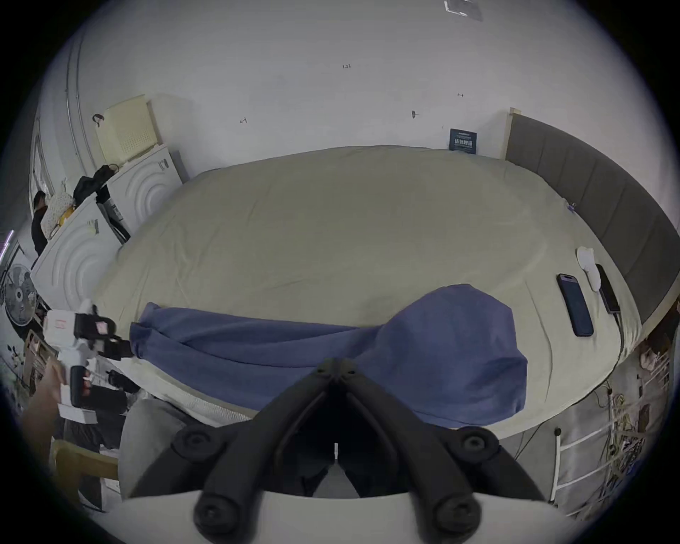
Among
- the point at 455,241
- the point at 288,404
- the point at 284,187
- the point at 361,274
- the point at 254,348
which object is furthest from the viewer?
the point at 284,187

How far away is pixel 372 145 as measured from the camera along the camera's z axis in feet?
3.224

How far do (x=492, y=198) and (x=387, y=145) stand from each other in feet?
2.277

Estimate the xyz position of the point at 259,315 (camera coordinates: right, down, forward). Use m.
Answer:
(-0.124, 0.066, 0.287)

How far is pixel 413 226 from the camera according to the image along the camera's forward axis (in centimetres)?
39.7

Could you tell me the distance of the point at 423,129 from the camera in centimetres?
87.4

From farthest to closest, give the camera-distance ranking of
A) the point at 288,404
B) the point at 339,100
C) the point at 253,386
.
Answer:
1. the point at 339,100
2. the point at 253,386
3. the point at 288,404

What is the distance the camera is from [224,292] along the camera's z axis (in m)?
0.325

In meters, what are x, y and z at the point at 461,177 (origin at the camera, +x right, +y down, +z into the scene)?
(0.422, -0.332, 0.569)

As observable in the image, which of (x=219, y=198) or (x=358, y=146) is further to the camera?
(x=358, y=146)

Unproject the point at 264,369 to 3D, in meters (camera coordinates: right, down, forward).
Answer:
(-0.095, 0.121, 0.222)

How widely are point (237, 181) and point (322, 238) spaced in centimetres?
62.8

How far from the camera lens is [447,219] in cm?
40.6

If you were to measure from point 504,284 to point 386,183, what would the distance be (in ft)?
1.379

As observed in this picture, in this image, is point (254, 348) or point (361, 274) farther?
point (361, 274)

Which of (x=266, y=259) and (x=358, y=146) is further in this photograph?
(x=358, y=146)

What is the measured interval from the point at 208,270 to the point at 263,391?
0.292 metres

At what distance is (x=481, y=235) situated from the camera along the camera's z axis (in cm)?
36.2

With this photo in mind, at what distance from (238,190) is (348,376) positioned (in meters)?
0.781

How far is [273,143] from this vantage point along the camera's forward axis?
1.006 m

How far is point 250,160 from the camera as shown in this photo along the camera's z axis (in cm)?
109.0

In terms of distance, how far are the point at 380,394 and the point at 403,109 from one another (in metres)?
1.222

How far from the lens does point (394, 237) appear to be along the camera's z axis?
37.8 cm
